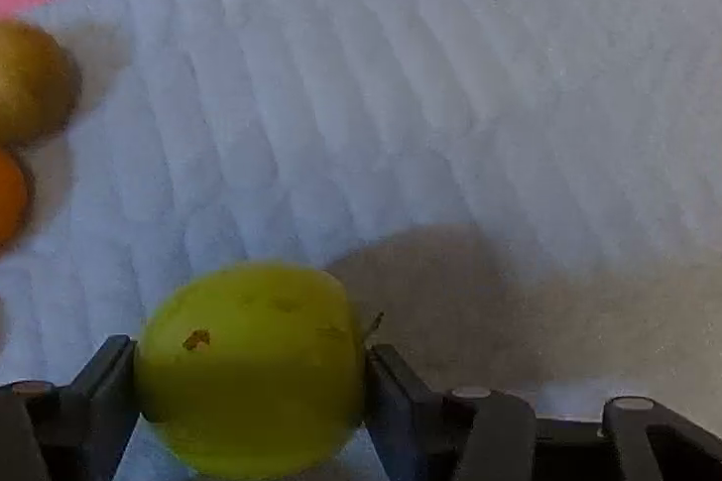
**To pick up the green fruit at 248,365, how wide is it across, in mm? Answer in JSON.**
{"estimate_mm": 39}

